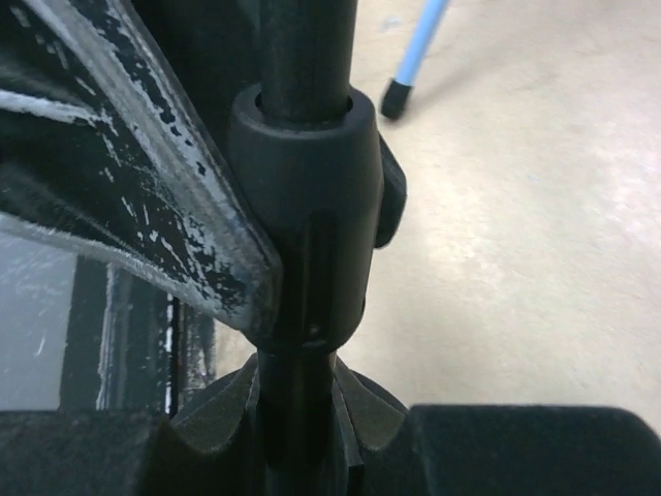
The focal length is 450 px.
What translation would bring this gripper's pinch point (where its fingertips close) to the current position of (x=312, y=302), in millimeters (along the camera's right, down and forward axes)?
(8, -28, -68)

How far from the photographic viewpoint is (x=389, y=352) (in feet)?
0.925

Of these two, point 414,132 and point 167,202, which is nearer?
point 167,202

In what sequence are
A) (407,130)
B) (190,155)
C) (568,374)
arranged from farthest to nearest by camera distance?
1. (407,130)
2. (568,374)
3. (190,155)

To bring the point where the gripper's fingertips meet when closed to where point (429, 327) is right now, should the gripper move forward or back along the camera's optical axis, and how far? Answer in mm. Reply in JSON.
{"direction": "forward", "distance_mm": 134}

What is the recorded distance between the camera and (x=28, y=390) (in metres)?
0.373

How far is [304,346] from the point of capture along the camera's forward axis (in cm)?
8.3

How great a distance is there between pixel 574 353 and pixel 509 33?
0.230m

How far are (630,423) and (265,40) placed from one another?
58 millimetres

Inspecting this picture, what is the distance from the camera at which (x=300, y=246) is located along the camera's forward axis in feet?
0.228

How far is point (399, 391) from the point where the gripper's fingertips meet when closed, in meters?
0.145

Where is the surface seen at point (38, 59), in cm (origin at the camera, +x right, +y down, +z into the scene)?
(-4.9, -3.1, 7.2)

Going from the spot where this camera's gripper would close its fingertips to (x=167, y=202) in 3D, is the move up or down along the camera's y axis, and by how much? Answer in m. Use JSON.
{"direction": "up", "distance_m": 0.045}

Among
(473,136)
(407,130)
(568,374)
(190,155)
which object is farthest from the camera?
(407,130)

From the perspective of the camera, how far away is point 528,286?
0.876 feet

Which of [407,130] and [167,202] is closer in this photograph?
[167,202]

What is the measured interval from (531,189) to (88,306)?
0.363 meters

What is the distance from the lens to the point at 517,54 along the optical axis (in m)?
0.325

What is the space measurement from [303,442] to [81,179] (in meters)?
0.071

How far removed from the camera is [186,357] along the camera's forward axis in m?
0.338

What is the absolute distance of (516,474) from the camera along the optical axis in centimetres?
3.1

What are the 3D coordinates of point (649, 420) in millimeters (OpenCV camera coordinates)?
(155, 84, 225)

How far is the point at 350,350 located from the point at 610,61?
0.251 m

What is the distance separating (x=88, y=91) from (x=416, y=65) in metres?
0.284

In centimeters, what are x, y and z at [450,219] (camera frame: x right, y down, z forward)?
(7.8, -1.9, 29.9)

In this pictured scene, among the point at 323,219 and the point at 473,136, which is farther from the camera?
the point at 473,136

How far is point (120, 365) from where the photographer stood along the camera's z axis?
0.348 meters
